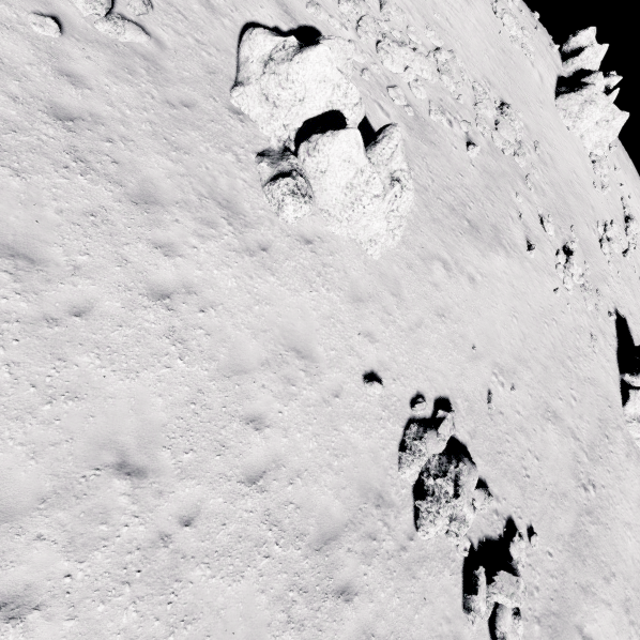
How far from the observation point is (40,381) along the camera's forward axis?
5.53m

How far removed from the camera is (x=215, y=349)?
733 centimetres

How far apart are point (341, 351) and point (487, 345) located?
739cm

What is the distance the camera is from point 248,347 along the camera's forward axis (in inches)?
306

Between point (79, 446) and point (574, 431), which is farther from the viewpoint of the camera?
point (574, 431)

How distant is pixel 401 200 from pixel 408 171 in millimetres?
888

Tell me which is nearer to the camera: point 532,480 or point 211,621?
point 211,621

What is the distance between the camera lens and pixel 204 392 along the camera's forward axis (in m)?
6.96

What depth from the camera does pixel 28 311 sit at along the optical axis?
571 centimetres

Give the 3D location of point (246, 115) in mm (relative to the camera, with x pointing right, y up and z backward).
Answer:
(-2104, 5887, -9797)

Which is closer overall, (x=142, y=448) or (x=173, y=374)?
(x=142, y=448)

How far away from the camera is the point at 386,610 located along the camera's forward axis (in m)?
7.89

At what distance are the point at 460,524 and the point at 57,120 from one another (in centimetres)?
1355

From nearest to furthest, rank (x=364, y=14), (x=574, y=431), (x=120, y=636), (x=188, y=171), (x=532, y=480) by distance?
1. (x=120, y=636)
2. (x=188, y=171)
3. (x=532, y=480)
4. (x=364, y=14)
5. (x=574, y=431)

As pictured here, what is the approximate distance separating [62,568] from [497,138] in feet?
75.9

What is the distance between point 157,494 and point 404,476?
20.3 feet

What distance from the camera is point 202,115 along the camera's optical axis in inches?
352

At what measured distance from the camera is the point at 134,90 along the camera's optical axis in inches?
317

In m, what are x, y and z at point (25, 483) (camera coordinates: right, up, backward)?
(-4.33, -2.39, -5.11)

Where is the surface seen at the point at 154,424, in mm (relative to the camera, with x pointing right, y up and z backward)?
(-3006, -1893, -6284)

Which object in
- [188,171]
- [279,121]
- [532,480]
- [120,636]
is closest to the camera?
[120,636]

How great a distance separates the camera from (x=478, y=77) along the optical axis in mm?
19391

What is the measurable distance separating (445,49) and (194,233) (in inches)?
705
